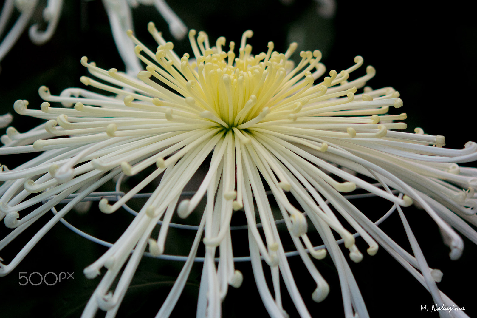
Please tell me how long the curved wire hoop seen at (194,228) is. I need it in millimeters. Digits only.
120

